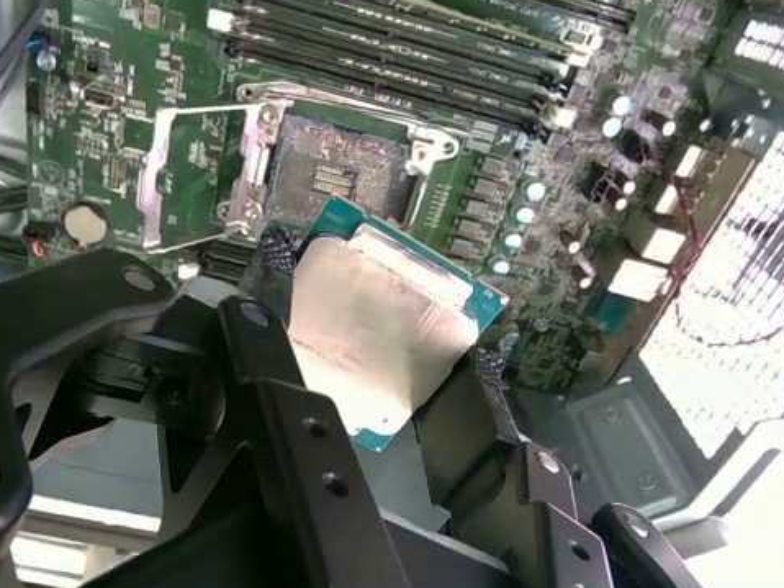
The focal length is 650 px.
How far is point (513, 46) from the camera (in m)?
0.269
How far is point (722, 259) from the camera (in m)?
0.272
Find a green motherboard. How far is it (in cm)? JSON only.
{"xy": [506, 118], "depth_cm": 28.8}
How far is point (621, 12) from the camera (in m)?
0.260
